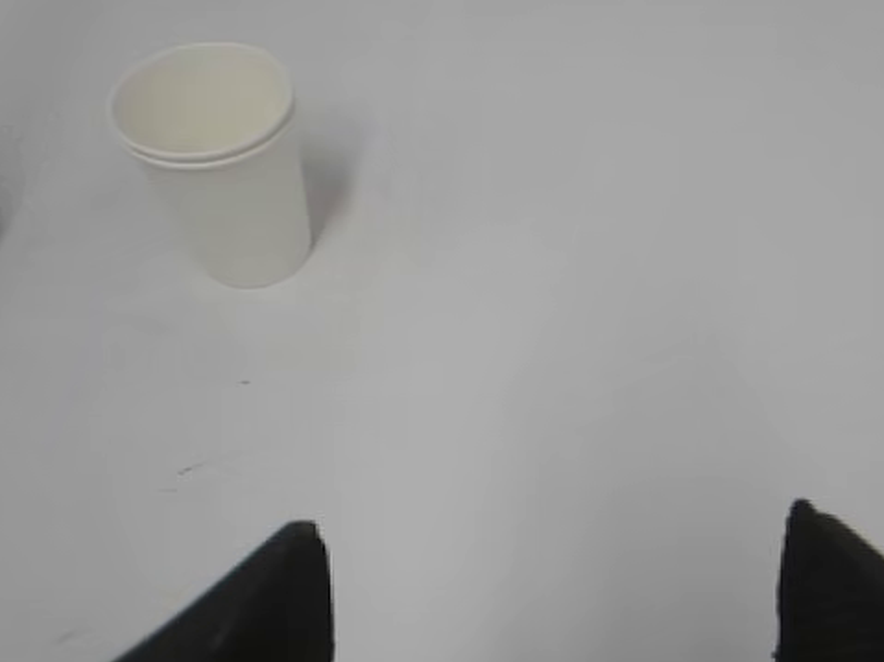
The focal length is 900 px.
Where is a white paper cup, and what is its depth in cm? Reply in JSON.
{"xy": [202, 113], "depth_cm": 40.4}
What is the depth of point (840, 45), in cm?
55.3
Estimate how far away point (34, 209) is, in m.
0.45
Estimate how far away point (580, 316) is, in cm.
42.6
